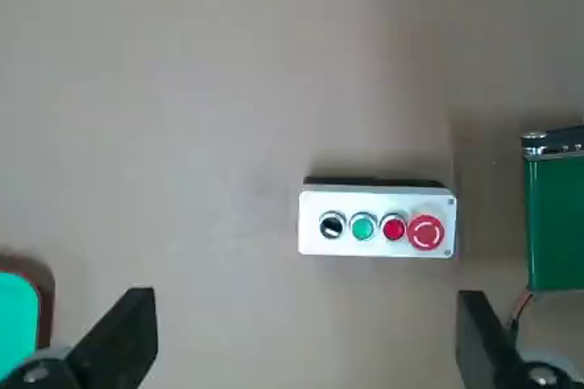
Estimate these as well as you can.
The control box at (376, 224): still ahead of the fingertips after they advance 20 inches in the direction they face? (Y/N)
=> N
sideways offset the control box at (376, 224) vs gripper
Use a full sentence.
=> Relative to the jaws, the side-to-side position of the control box at (376, 224) is 1.7 inches right.
